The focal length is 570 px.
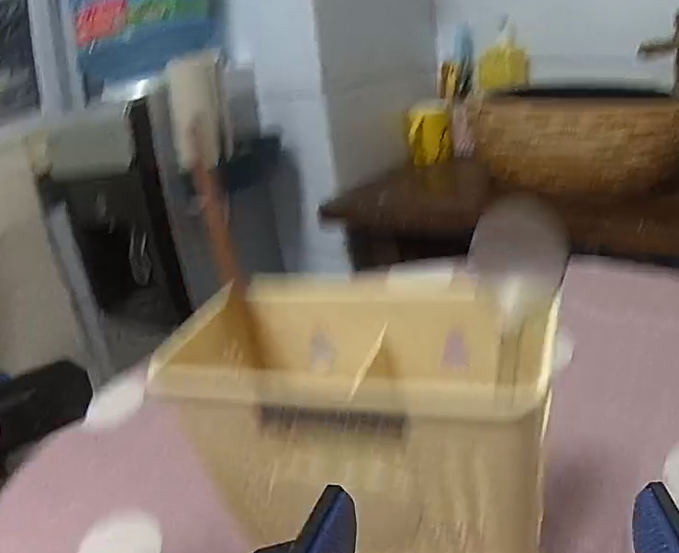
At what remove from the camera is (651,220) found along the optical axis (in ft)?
2.096

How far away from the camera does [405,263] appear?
92.7cm

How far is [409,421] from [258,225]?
0.942 metres

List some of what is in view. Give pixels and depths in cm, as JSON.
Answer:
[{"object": "metal spoon", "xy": [518, 269], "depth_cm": 19.1}, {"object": "cream plastic utensil caddy", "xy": [383, 465], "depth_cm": 17.1}]

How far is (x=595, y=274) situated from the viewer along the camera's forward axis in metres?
0.529

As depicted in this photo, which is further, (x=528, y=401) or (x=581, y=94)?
(x=581, y=94)

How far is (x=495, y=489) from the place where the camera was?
6.27 inches

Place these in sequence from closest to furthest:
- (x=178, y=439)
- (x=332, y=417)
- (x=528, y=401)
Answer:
(x=528, y=401) < (x=332, y=417) < (x=178, y=439)

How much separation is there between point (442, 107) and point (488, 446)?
1.028 m

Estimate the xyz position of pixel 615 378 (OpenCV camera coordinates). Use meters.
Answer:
(0.201, 0.073, 0.375)

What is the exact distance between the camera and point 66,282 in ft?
3.557

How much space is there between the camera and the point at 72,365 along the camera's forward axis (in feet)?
0.501

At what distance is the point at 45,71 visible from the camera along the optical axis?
3.288 ft

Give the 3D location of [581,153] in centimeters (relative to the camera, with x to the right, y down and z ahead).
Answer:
(31.0, -17.0, 68.7)

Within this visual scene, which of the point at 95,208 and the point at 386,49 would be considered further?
the point at 386,49

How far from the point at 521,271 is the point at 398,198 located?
715mm

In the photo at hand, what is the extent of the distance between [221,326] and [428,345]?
0.088m

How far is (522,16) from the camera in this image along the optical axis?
1.041 m
